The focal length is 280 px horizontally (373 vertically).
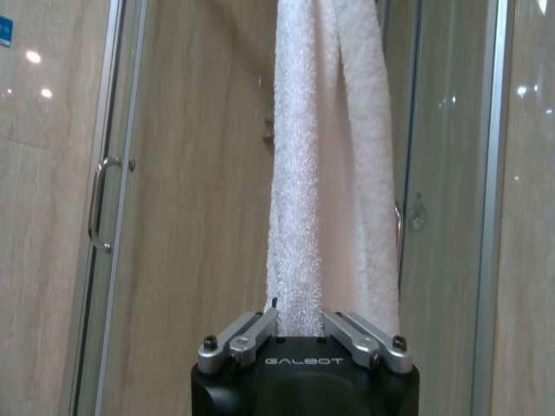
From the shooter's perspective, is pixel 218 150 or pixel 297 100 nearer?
pixel 297 100

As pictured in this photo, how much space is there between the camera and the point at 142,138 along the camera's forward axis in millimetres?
1035

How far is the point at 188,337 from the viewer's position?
108.0 centimetres

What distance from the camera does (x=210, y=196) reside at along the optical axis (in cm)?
113.7

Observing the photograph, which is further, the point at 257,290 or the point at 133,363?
the point at 257,290

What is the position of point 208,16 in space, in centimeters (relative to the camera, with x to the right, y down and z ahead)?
(-30.2, -61.5, 117.6)

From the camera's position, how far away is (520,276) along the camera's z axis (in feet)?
2.079

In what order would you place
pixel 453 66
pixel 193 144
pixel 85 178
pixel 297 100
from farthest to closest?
pixel 193 144 → pixel 85 178 → pixel 453 66 → pixel 297 100

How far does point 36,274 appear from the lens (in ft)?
2.957

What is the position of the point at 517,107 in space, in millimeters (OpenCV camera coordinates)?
(599, -197, 710)

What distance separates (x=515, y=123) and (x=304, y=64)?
30.52 inches

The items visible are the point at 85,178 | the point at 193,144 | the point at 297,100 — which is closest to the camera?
the point at 297,100

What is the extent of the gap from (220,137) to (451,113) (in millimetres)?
830

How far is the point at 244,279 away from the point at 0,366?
31.02 inches

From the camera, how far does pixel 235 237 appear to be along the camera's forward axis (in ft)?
3.832

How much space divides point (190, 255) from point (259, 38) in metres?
0.790

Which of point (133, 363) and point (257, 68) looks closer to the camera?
point (133, 363)

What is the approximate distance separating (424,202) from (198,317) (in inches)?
33.82

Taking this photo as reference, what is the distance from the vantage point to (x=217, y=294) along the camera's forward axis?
3.703 ft

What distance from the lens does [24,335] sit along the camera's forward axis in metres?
0.889

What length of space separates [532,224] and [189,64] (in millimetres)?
1162

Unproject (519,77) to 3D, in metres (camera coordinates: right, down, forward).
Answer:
(0.603, -0.255, 0.710)

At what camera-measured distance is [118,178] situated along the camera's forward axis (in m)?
0.616
